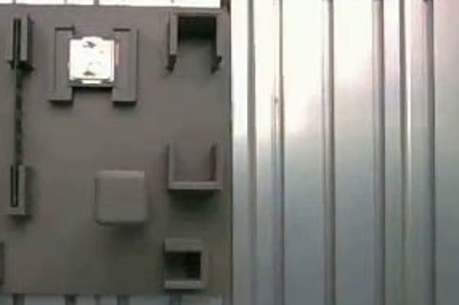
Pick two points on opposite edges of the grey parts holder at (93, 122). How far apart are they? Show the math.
Physical size: about 21.5 cm
Opposite edges: (91, 295), (93, 7)
Apparent size = sqrt((93 - 91)^2 + (295 - 7)^2) = 288 px
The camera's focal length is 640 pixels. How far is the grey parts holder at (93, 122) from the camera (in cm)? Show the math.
Depth = focal length * physical size / apparent size = 640 * 21.5 / 288 = 47.8 cm
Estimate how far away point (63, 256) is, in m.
0.47
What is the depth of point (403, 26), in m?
0.49
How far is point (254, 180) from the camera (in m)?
0.49
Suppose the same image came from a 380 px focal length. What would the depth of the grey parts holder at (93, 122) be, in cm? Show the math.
Depth = focal length * physical size / apparent size = 380 * 21.5 / 288 = 28.4 cm
